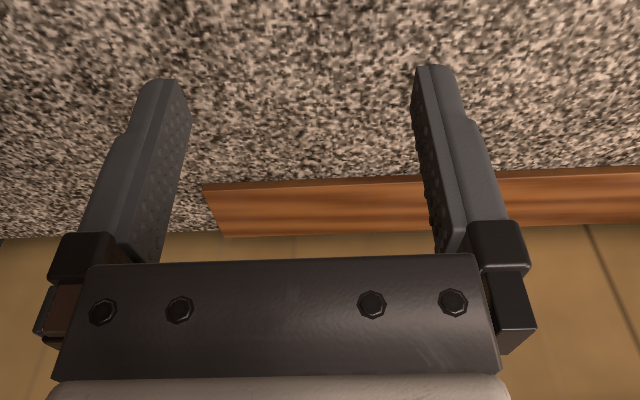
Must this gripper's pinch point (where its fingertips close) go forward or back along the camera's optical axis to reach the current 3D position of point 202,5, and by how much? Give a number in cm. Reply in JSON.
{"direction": "forward", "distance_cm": 24.3}

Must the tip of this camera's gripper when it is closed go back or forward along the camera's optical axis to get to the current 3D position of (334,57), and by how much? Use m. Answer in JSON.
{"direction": "forward", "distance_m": 0.289}

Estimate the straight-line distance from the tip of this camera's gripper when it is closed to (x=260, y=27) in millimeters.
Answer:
295

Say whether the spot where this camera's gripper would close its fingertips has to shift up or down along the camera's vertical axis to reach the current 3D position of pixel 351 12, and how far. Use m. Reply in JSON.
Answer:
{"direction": "up", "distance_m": 0.138}

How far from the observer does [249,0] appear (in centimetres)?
36.6

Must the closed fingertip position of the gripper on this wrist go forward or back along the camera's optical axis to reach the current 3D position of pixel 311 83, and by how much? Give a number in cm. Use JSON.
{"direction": "forward", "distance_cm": 31.5}

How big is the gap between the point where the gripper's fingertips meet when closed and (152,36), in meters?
0.332

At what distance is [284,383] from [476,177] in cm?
6.0

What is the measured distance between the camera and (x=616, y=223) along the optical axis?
0.676 m

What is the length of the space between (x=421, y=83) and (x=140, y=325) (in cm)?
9.0

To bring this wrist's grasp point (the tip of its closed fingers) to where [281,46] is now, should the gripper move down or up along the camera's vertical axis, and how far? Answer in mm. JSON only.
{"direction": "up", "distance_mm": 117}

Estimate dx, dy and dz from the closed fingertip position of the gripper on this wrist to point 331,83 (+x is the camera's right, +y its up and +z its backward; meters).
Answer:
(0.019, 0.092, -0.315)

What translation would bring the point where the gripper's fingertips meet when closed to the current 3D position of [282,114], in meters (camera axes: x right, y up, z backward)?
(-0.036, 0.066, -0.351)

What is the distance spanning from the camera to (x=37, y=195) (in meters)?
0.602

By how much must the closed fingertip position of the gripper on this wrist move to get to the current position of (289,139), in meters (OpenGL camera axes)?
(-0.031, 0.042, -0.385)

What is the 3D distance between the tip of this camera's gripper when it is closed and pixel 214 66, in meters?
0.330

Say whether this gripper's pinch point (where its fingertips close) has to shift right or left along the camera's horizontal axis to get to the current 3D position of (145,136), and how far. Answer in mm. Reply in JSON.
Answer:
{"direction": "left", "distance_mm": 38}

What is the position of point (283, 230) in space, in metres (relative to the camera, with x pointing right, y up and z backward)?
(-0.058, -0.049, -0.661)

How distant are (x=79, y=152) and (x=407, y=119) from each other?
1.352 feet

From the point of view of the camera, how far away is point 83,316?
6.9 cm
